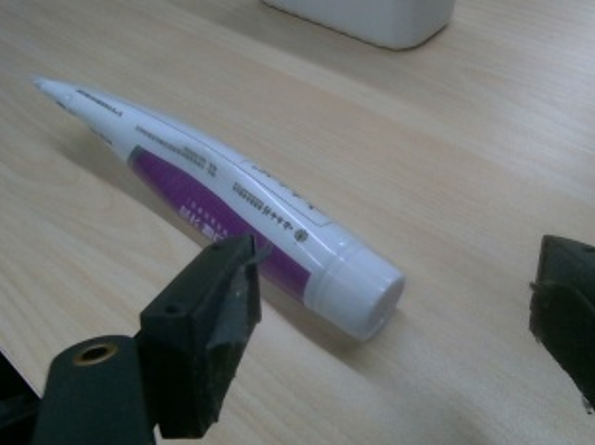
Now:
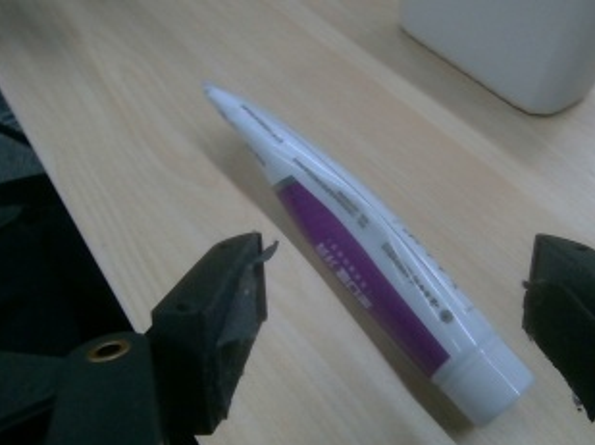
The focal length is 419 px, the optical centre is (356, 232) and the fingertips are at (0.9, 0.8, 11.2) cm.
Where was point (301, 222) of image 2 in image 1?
[160, 191]
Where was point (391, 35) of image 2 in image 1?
[254, 9]
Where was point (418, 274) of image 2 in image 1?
[268, 202]
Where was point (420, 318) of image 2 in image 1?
[278, 245]
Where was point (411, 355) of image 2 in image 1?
[282, 287]
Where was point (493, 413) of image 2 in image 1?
[365, 317]
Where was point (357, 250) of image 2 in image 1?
[214, 201]
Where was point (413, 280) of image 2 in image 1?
[265, 210]
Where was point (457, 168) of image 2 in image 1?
[327, 113]
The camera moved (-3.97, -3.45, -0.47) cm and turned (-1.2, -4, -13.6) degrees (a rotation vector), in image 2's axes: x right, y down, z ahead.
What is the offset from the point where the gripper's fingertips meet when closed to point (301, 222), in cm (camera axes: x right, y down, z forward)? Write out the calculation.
In image 1: (160, 191)
Lens distortion: small
Without the rotation = (160, 191) rotated by (1.2, 4, 13.6) degrees = (209, 143)
Parallax in x = 209 - 301 = -92 px
Pixels from centre = 209 - 356 = -147 px
Depth = (focal length * move right - pixels from centre * move ahead) / parallax = (419 * (-3.97) - (-147) * (-0.47)) / (-92) = (-1663.43 - 69.09) / (-92) = -1732.52 / (-92) = 18.8 cm
Right of the camera = (x - centre x) * depth / focal length = (301 - 356) * 18.8 / 419 = -2.5 cm
Down from the camera = (y - centre y) * depth / focal length = (222 - 232) * 18.8 / 419 = -0.4 cm
Offset = (right, down, depth) - fingertips = (-2.5, -0.4, 18.8) - (0.9, 0.8, 11.2) = (-3.4, -1.2, 7.6) cm
Between the fingers? no
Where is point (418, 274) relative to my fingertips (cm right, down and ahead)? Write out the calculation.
In image 1: (268, 202)
Lens distortion: small
Without the rotation = (268, 202) rotated by (1.2, 4, 13.6) degrees = (308, 177)
Parallax in x = 308 - 418 = -110 px
Pixels from centre = 308 - 356 = -48 px
Depth = (focal length * move right - pixels from centre * move ahead) / parallax = (419 * (-3.97) - (-48) * (-0.47)) / (-110) = (-1663.43 - 22.56) / (-110) = -1685.99 / (-110) = 15.3 cm
Right of the camera = (x - centre x) * depth / focal length = (418 - 356) * 15.3 / 419 = 2.3 cm
Down from the camera = (y - centre y) * depth / focal length = (274 - 232) * 15.3 / 419 = 1.5 cm
Offset = (right, down, depth) - fingertips = (2.3, 1.5, 15.3) - (0.9, 0.8, 11.2) = (1.4, 0.7, 4.1) cm
Between the fingers? no
